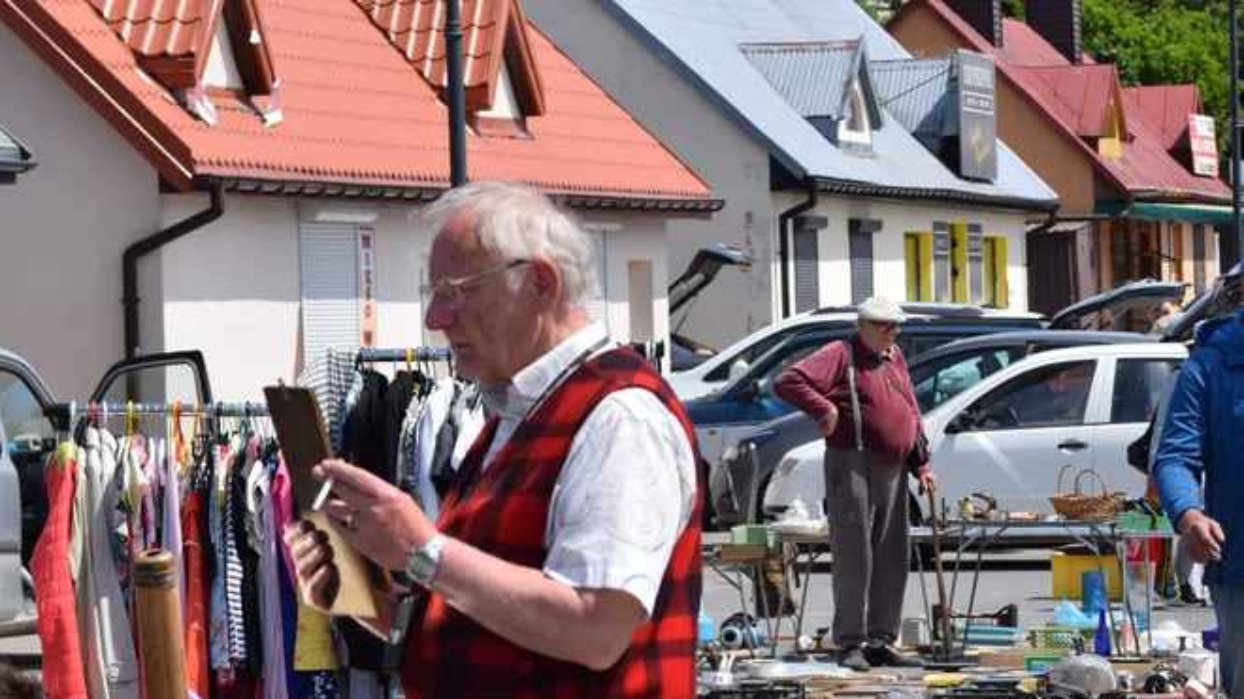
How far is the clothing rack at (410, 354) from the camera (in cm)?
1901.7
